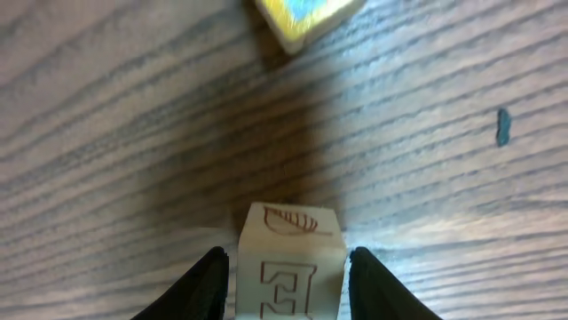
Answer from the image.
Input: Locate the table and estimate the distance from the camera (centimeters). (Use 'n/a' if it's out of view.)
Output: (106,133), 10.4 cm
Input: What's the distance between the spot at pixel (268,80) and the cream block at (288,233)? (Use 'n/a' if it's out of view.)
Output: Roughly 5.0 cm
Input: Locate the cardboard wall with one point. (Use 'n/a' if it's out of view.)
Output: n/a
